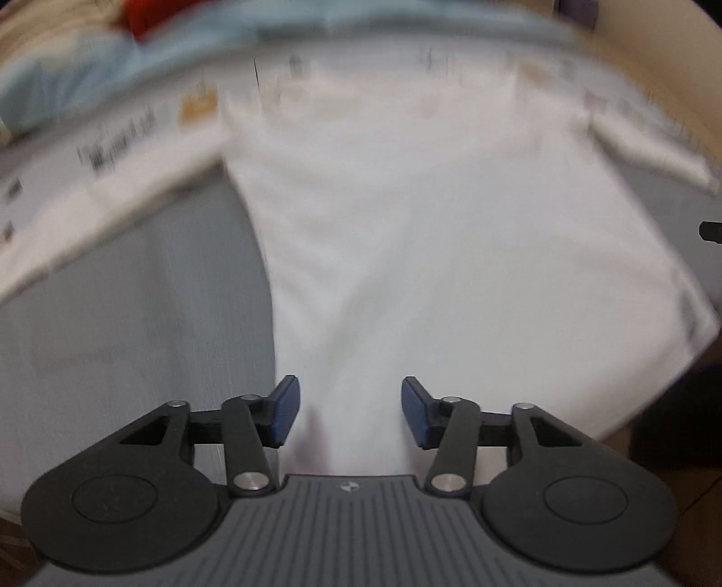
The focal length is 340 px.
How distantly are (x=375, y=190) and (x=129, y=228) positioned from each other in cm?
25.4

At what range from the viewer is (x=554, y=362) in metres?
0.211

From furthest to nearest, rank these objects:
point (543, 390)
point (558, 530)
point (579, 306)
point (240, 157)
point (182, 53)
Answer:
point (182, 53)
point (240, 157)
point (579, 306)
point (543, 390)
point (558, 530)

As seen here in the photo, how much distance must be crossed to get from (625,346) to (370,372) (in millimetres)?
216

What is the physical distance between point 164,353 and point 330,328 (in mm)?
130

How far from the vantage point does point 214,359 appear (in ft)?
0.734

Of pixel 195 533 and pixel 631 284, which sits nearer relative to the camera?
pixel 195 533

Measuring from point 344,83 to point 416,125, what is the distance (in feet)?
0.513

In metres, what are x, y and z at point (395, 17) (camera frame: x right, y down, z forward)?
(0.101, -0.677, 0.581)

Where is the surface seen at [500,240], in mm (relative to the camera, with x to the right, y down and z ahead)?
(123, -52, 259)

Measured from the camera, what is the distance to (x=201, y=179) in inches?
12.59

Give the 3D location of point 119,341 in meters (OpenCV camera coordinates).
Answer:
(-0.195, 0.032, 0.231)

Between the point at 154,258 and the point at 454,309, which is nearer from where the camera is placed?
the point at 454,309

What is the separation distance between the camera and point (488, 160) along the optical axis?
315 millimetres

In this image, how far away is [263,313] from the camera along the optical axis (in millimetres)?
241

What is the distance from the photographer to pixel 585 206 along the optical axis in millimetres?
286

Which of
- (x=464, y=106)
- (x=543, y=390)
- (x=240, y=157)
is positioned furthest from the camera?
(x=464, y=106)

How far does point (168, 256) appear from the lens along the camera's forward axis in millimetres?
270

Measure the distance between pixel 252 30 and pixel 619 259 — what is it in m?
0.803

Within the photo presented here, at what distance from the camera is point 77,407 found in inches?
7.92

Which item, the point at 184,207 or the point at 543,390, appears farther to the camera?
the point at 184,207

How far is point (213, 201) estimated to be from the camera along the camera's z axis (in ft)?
0.986

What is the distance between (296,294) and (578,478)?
21.5 cm
